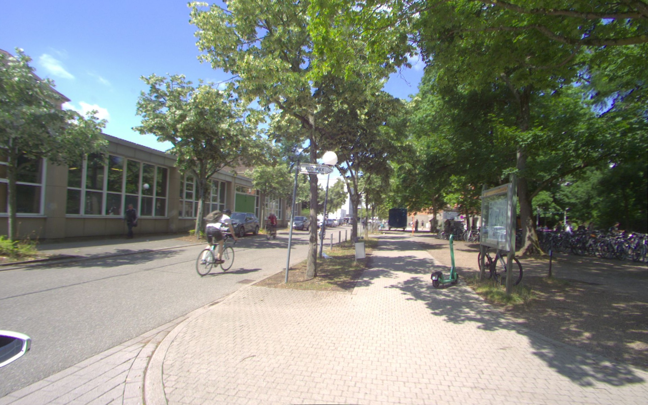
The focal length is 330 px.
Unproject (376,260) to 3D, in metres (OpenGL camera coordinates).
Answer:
(1.94, -1.85, -12.29)

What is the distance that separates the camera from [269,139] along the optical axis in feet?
56.5

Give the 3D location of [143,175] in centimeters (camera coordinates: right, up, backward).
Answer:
(-1032, 182, -1897)

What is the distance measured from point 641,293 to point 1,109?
15.1 m

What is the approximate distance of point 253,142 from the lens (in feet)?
62.9

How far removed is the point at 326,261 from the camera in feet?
37.7

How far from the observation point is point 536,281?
27.3ft

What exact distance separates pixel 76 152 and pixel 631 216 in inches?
1595

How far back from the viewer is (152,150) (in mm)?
18672

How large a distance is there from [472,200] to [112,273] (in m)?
39.4

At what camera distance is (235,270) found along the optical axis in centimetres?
963

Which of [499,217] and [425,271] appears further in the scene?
[425,271]

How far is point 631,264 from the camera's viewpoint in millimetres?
13289

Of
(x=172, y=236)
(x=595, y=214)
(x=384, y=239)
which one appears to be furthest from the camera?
(x=595, y=214)

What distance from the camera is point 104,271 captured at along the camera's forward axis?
851cm

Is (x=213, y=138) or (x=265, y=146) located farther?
(x=265, y=146)

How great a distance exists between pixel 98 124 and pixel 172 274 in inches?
230

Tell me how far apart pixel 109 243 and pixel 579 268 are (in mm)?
18341

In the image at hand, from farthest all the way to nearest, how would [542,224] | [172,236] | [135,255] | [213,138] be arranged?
[542,224]
[172,236]
[213,138]
[135,255]

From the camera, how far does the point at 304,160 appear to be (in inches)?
2774

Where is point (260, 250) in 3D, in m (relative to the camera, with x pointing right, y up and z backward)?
(-2.94, -1.84, -15.22)

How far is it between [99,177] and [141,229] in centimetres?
337
